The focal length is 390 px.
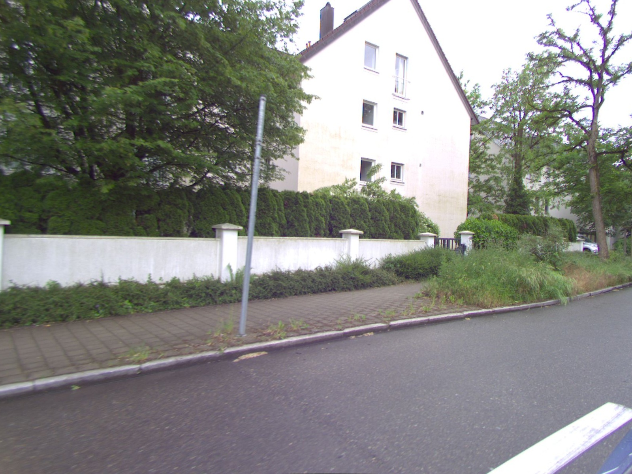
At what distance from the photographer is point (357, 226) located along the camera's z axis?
38.8ft

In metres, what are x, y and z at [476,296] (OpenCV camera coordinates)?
(3.30, 1.18, 7.97)

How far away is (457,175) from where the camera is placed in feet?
72.7

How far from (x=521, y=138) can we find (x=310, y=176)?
17658 mm

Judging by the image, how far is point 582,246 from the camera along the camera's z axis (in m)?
25.1

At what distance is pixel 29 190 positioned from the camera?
6893 millimetres

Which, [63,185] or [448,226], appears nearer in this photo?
[63,185]

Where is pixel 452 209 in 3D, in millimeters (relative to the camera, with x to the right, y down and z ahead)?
(7740, -1478, 22001)

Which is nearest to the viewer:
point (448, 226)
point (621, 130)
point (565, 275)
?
point (565, 275)

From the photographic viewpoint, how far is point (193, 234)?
8.80 metres

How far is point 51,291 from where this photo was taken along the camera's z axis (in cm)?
629

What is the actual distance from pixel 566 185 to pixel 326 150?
1104cm

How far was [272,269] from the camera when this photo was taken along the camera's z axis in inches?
369

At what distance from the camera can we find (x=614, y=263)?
13805mm

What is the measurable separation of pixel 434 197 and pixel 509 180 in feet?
51.2

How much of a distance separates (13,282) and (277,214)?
5455 mm

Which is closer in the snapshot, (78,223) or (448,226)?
(78,223)

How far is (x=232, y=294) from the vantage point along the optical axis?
7909 mm

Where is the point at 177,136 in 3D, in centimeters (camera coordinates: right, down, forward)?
(-329, -230, 944)

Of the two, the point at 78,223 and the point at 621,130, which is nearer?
the point at 78,223

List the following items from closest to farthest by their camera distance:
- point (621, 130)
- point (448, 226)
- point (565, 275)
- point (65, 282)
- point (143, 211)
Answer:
point (65, 282) → point (143, 211) → point (565, 275) → point (621, 130) → point (448, 226)

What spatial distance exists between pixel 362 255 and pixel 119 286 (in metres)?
6.53

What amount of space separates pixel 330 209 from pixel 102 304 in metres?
6.58
